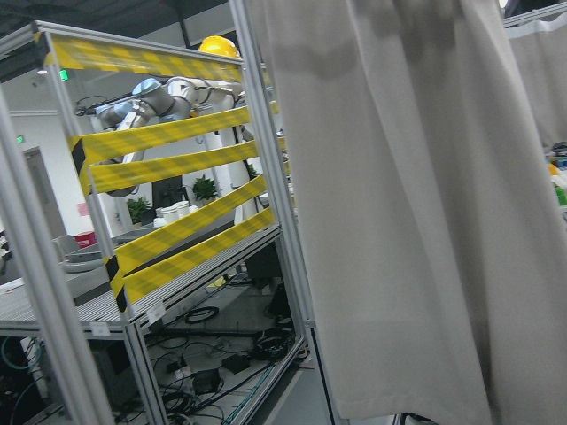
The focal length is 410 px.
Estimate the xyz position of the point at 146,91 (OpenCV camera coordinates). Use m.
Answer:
(-0.590, -0.529, 1.772)

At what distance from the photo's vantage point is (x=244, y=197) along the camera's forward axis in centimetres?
211.0

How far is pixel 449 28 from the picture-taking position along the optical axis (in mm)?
771

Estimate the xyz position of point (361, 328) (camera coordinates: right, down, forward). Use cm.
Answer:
(18.2, 26.8, 96.8)

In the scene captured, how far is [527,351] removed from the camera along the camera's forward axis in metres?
0.76

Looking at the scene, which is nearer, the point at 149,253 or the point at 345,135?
the point at 345,135

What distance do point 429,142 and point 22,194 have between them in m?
0.69

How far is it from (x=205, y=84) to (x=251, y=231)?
77.9 cm

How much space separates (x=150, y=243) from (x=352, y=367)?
2.802 ft

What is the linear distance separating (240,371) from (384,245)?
62.98 inches

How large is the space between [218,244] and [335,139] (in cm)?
106.4

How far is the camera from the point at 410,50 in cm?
79.0

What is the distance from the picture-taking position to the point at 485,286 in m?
0.80

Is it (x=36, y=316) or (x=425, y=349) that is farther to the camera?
(x=425, y=349)

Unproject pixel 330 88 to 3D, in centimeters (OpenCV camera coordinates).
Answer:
(10.4, -27.7, 90.2)

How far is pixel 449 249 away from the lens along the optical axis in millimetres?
787

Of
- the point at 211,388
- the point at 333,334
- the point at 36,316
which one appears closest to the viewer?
the point at 36,316

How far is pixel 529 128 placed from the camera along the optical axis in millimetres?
682

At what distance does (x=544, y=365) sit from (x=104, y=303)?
141.1 cm

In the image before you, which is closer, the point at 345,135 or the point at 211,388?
the point at 345,135

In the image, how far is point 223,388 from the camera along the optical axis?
2099mm

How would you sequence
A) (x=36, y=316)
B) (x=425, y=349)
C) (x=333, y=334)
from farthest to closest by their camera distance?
(x=333, y=334) → (x=425, y=349) → (x=36, y=316)

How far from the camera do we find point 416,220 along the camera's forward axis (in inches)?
30.85
